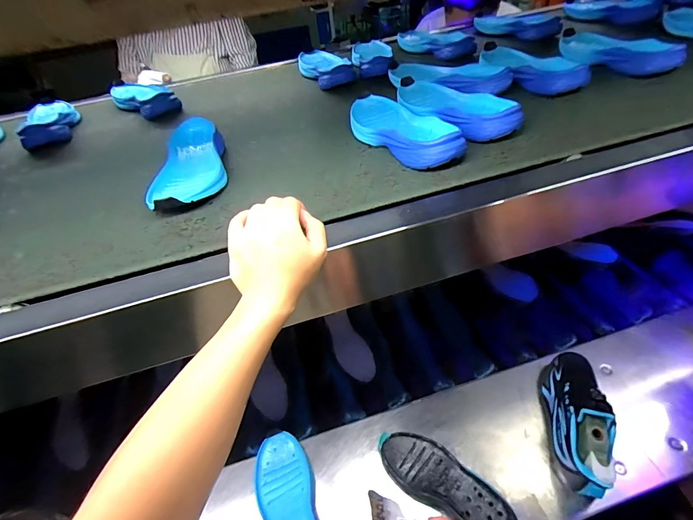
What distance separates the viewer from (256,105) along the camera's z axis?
735 mm

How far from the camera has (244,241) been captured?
354 millimetres

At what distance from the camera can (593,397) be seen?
53.3 centimetres

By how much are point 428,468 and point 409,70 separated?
0.694 metres

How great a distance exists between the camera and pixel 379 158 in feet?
1.682

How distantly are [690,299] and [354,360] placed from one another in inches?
28.73

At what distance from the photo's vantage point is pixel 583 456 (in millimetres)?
510

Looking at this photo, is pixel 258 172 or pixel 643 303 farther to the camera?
pixel 643 303

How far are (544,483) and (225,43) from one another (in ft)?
4.502

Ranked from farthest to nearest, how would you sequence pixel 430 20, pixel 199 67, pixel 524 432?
1. pixel 430 20
2. pixel 199 67
3. pixel 524 432

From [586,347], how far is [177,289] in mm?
726

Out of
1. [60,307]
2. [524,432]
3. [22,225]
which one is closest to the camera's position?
[60,307]

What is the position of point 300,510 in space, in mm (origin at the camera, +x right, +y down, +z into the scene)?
(-67, 365, 535)

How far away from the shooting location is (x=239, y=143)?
0.609 metres

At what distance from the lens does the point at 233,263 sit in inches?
14.08

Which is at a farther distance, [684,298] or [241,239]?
[684,298]

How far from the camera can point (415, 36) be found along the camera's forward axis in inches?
34.25

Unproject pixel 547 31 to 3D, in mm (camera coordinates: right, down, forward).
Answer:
(434, -494, 794)

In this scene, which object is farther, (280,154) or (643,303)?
(643,303)

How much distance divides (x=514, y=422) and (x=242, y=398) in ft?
1.717

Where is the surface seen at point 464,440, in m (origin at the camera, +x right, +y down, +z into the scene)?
(0.196, 0.298, 0.606)

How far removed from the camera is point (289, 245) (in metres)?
0.347

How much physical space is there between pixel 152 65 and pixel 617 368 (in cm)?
143.2
